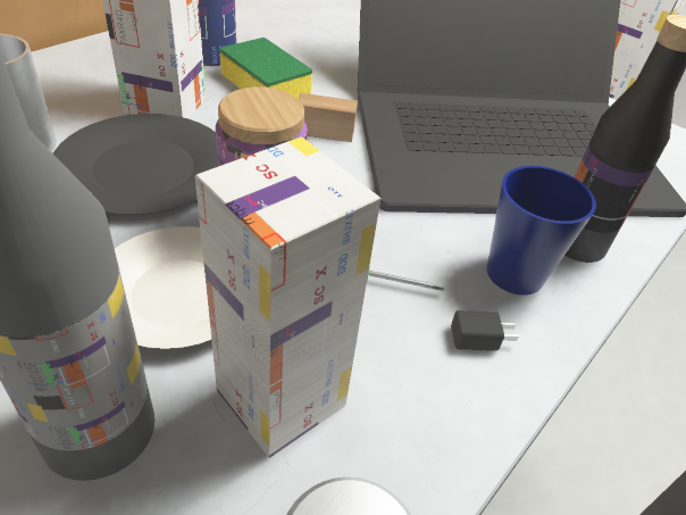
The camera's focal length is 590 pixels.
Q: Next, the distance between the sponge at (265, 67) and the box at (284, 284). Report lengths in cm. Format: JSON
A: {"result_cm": 52.1}
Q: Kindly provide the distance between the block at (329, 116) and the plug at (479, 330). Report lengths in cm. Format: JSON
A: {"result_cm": 33.0}
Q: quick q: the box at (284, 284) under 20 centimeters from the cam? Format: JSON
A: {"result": false}
